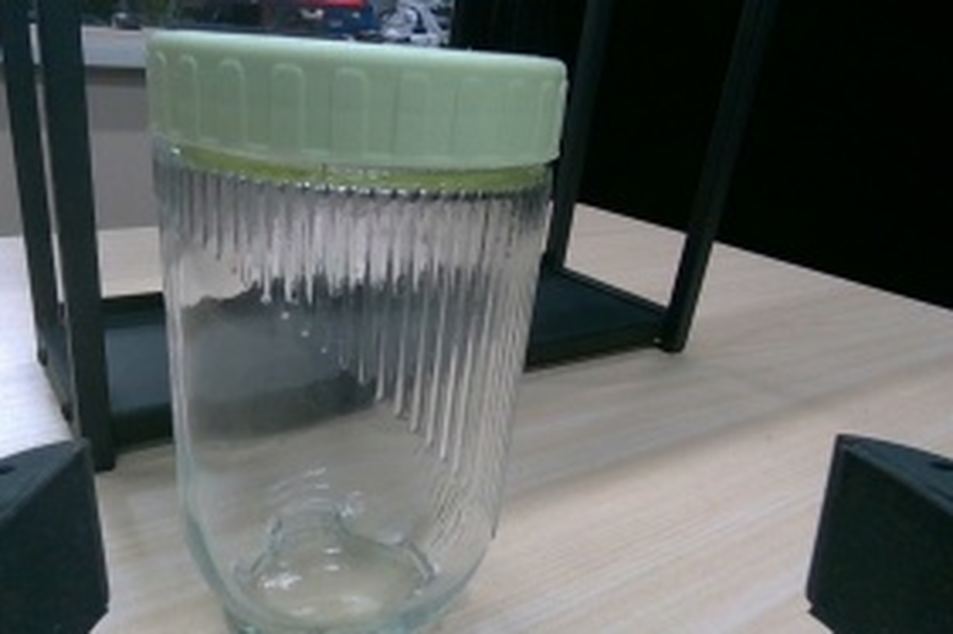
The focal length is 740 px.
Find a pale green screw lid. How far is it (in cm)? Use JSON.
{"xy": [262, 96], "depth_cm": 11.2}
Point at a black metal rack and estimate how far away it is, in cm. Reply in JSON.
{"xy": [100, 330], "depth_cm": 22.8}
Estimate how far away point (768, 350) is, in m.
0.402
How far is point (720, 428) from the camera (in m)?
0.311
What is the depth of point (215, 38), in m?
0.113
